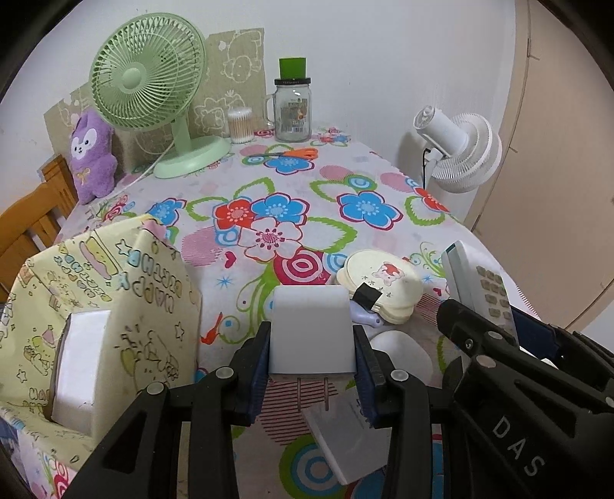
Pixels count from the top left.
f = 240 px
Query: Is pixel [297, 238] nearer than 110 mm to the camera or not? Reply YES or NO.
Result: NO
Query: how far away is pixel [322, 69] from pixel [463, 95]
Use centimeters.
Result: roughly 57.4 cm
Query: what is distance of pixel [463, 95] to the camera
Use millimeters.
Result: roughly 560 mm
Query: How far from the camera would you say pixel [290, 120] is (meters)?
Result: roughly 0.402 m
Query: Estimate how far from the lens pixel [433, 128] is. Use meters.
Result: roughly 0.492 m
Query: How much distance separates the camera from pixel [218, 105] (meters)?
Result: roughly 0.431 m
